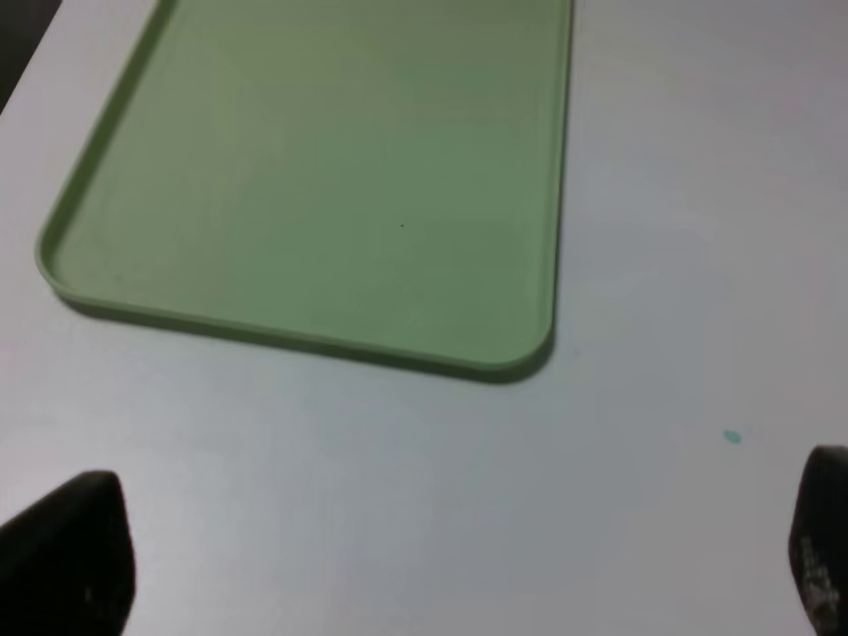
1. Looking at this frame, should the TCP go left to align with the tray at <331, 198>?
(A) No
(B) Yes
(B) Yes
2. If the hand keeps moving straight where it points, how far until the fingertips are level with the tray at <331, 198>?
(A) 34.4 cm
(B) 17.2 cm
(A) 34.4 cm
